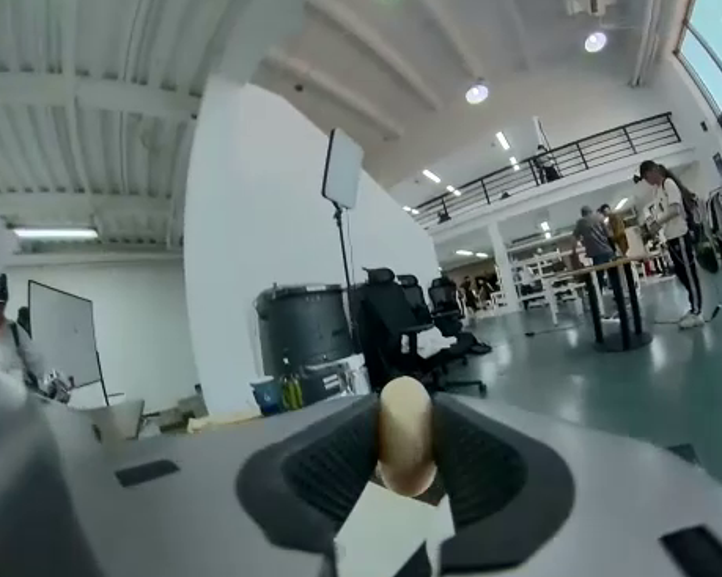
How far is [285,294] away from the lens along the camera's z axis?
1.532m

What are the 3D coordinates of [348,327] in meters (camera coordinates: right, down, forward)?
(-0.097, 0.292, 1.773)

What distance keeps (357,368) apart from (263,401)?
18.60 inches

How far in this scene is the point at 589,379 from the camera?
1.194 m

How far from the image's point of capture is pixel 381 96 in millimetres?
4895

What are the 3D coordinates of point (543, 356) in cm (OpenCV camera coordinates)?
(186.5, 73.4, 197.9)

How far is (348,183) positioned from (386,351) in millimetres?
1243

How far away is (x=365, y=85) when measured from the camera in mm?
4587

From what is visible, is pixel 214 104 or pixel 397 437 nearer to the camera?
pixel 397 437

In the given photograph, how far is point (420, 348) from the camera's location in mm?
1543

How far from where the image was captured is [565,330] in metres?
2.453

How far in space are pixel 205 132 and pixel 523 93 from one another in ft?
20.738

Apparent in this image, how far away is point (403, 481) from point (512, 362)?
2.685 m

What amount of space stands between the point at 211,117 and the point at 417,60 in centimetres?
514.5

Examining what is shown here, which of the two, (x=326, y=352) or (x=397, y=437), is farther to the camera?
(x=326, y=352)

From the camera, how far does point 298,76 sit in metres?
4.001

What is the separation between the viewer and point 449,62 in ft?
12.176

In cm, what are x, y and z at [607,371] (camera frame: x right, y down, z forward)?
(180.4, 66.1, 115.0)

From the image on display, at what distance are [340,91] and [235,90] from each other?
4.575 m

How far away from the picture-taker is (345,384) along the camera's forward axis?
443mm
